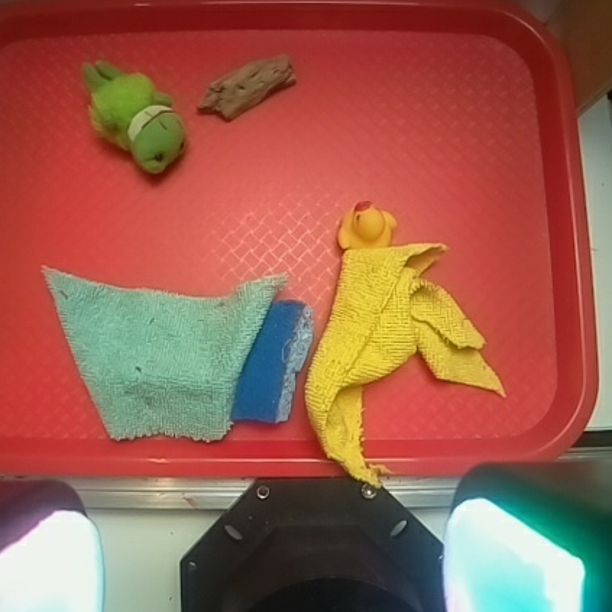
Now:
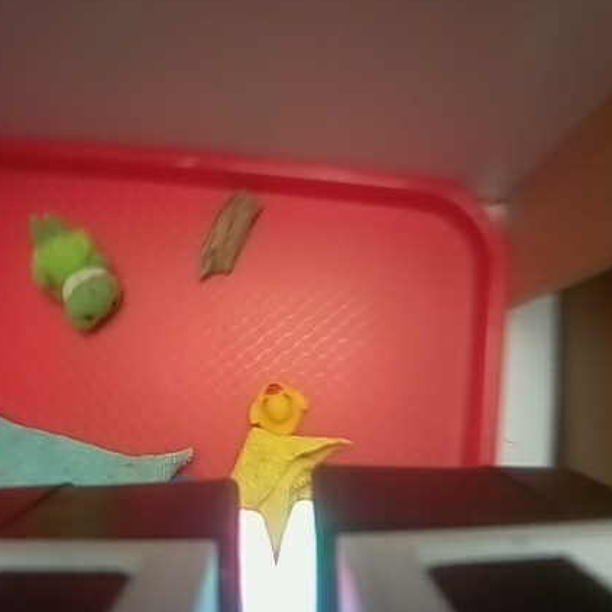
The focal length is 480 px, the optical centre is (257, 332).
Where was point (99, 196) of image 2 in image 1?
[145, 46]
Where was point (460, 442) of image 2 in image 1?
[550, 248]
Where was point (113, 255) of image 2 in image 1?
[170, 95]
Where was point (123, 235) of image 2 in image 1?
[177, 81]
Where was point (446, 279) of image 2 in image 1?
[509, 96]
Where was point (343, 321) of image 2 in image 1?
[416, 143]
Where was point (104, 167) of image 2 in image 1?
[149, 15]
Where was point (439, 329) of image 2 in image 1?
[510, 143]
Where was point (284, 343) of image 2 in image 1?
[360, 170]
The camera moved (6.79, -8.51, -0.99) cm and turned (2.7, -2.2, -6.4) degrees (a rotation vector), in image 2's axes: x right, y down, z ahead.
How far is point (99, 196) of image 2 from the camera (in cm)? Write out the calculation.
In image 1: (145, 46)
Lens distortion: too large to triangulate
Estimated depth ≈ 32.4 cm
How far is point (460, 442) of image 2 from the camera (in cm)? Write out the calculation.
In image 1: (550, 248)
Lens distortion: too large to triangulate
Estimated depth ≈ 29.2 cm
